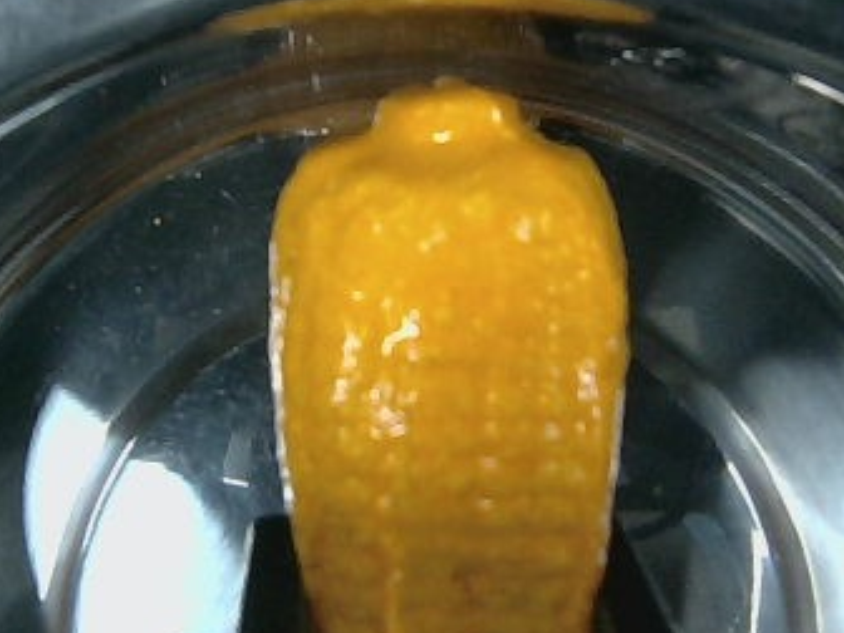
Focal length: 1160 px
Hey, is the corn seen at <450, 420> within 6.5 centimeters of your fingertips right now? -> yes
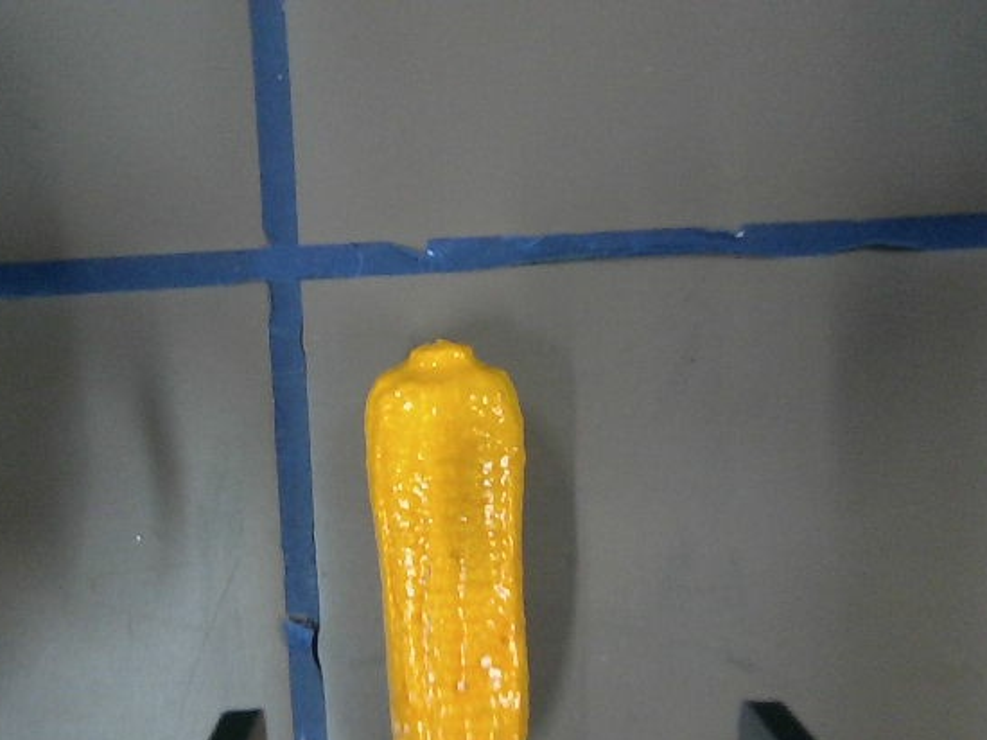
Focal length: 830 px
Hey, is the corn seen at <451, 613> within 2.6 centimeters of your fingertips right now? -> no
